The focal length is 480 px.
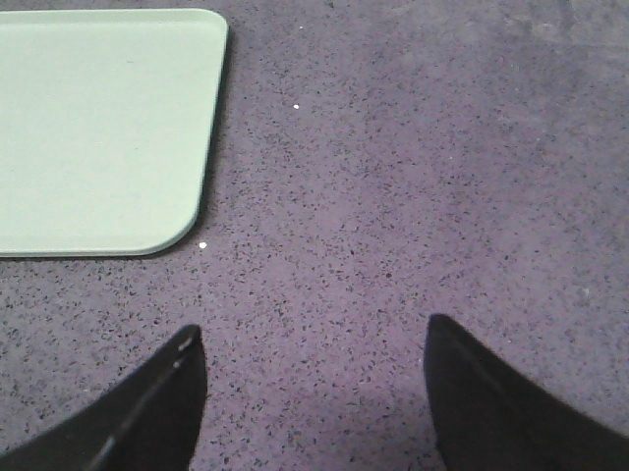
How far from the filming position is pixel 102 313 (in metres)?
0.278

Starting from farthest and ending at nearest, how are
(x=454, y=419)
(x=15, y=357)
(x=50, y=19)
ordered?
(x=50, y=19), (x=15, y=357), (x=454, y=419)

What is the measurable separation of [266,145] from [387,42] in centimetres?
16.1

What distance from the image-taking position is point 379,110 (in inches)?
14.83

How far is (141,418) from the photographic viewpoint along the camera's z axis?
7.5cm

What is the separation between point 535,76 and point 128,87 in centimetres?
33.1

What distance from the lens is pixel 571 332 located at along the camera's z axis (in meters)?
0.266

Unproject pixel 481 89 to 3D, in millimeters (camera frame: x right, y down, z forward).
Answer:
(135, -107, 389)

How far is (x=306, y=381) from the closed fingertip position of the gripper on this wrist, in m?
0.145

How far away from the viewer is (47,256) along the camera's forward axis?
296 mm

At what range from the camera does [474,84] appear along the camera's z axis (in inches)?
15.44

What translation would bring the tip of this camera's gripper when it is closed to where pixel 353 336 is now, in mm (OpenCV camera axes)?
(20, 30, 150)

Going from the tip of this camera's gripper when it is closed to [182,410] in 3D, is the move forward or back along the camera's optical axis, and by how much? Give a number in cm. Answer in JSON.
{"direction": "back", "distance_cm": 2.3}

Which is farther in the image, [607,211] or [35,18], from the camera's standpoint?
[35,18]

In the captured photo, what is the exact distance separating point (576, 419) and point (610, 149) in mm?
334

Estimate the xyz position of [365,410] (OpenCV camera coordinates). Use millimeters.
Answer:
(27, 93, 243)

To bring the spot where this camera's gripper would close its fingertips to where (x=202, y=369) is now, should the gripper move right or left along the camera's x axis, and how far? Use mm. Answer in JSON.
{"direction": "left", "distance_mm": 27}

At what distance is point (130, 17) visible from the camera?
1.480 feet

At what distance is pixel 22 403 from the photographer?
0.249 meters

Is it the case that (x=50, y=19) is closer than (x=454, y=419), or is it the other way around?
(x=454, y=419)

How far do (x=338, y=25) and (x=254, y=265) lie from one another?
26.6cm

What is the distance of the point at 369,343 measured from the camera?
0.865 ft

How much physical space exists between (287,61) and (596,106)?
24.7cm

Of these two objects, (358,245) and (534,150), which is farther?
(534,150)

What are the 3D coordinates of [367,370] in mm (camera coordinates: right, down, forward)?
(29, 77, 255)

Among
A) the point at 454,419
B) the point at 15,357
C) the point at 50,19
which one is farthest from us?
the point at 50,19

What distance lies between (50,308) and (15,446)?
7.5 centimetres
